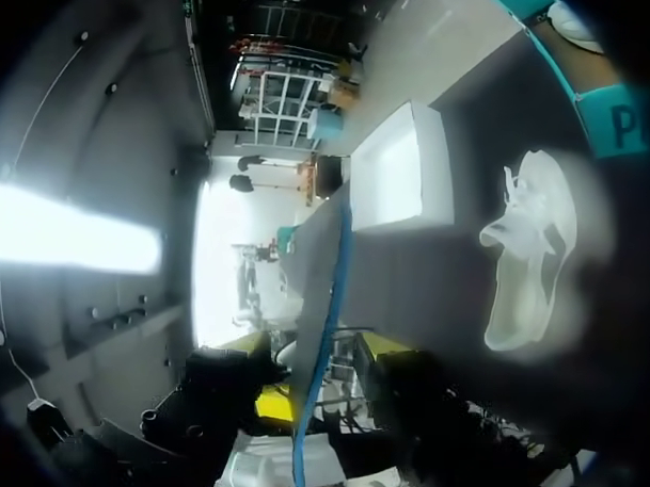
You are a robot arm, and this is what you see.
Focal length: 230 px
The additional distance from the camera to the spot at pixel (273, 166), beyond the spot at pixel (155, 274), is 1.30 metres.
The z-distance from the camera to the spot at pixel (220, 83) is 3.27 metres.
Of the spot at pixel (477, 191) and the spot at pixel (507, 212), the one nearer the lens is the spot at pixel (507, 212).
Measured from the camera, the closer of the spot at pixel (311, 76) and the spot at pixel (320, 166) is the spot at pixel (320, 166).
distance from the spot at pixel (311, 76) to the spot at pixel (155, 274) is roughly 4.29 metres
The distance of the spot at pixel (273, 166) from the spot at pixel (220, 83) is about 2.23 metres.
